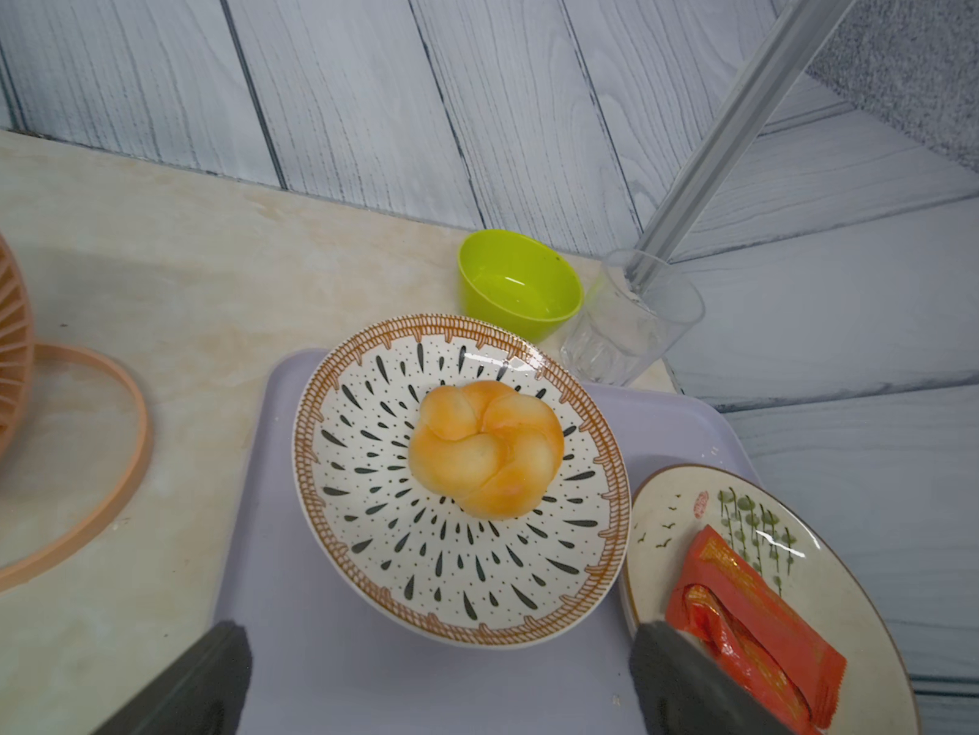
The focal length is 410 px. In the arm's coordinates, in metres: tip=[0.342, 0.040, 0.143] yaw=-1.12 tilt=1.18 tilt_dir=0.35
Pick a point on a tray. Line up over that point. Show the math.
Tray: pixel (345, 672)
Where the gripper would land: (381, 696)
Offset right in the image ≈ -0.018 m
Offset up in the image ≈ 0.009 m
Image right, in the arm's axes = (cos(yaw), sin(yaw)) = (cos(-1.12), sin(-1.12)) = (0.436, -0.900)
Image up, in the arm's axes = (-sin(yaw), cos(yaw)) = (0.900, 0.436)
Move = offset right · image right + offset up · image up = -0.018 · (0.436, -0.900) + 0.009 · (0.900, 0.436) = (0.000, 0.020) m
Goal = tip + move = (0.342, 0.040) + (0.000, 0.020) = (0.342, 0.060) m
Length of the move = √(0.000² + 0.020²) = 0.02000 m
Already lined up (within 0.02 m)? 0.02000 ≥ 0.02, so no
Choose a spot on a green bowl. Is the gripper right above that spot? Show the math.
Green bowl: pixel (520, 284)
Where the gripper would land: (381, 696)
Offset right in the image ≈ 0.099 m
Offset up in the image ≈ 0.309 m
Image right, in the arm's axes = (cos(yaw), sin(yaw)) = (cos(-1.12), sin(-1.12)) = (0.436, -0.900)
Image up, in the arm's axes = (-sin(yaw), cos(yaw)) = (0.900, 0.436)
Move = offset right · image right + offset up · image up = 0.099 · (0.436, -0.900) + 0.309 · (0.900, 0.436) = (0.321, 0.046) m
Goal = tip + move = (0.342, 0.040) + (0.321, 0.046) = (0.663, 0.086) m
Length of the move = √(0.321² + 0.046²) = 0.324 m
Lined up (within 0.02 m)? 0.324 ≥ 0.02, so no
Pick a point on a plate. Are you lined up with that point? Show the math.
Plate: pixel (479, 583)
Where the gripper would land: (381, 696)
Offset right in the image ≈ 0.046 m
Offset up in the image ≈ 0.048 m
Image right, in the arm's axes = (cos(yaw), sin(yaw)) = (cos(-1.12), sin(-1.12)) = (0.436, -0.900)
Image up, in the arm's axes = (-sin(yaw), cos(yaw)) = (0.900, 0.436)
Move = offset right · image right + offset up · image up = 0.046 · (0.436, -0.900) + 0.048 · (0.900, 0.436) = (0.063, -0.020) m
Goal = tip + move = (0.342, 0.040) + (0.063, -0.020) = (0.405, 0.020) m
Length of the move = √(0.063² + (-0.020)²) = 0.066 m
Lined up (within 0.02 m)? 0.066 ≥ 0.02, so no
